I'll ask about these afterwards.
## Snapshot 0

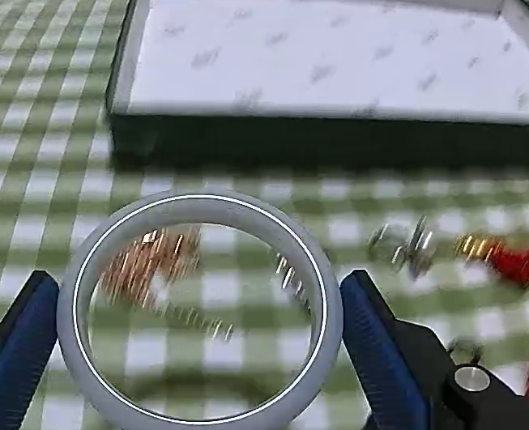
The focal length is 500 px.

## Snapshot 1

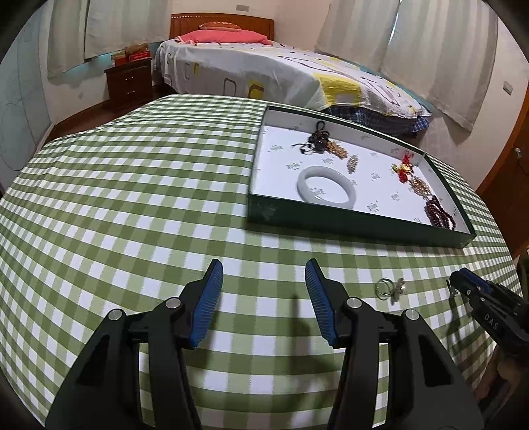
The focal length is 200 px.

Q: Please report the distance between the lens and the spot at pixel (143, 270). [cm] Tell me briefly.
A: I'd say 13.5 centimetres.
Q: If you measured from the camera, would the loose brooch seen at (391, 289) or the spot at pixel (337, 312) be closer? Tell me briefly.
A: Should be the spot at pixel (337, 312).
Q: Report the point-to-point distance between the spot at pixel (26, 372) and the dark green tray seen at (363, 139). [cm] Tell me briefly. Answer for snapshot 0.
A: 19.7 centimetres or so.
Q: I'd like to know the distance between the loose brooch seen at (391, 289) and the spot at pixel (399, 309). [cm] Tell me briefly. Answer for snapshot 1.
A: Close to 2.2 centimetres.
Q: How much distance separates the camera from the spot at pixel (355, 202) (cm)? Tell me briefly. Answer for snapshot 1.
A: Roughly 21.0 centimetres from the viewpoint.
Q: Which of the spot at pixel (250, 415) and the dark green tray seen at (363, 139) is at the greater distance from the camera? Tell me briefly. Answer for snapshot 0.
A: It would be the dark green tray seen at (363, 139).
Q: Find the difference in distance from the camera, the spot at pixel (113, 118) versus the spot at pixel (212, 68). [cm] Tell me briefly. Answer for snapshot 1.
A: Just about 56.5 centimetres.
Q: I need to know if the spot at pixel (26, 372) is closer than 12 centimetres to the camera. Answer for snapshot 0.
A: yes
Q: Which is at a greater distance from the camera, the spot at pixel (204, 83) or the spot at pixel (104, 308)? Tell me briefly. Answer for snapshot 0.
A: I'd go with the spot at pixel (204, 83).
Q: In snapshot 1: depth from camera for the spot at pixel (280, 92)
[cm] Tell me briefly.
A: Approximately 52.6 centimetres.
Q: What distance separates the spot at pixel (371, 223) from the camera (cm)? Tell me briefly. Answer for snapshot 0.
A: Depth: 23.6 centimetres.
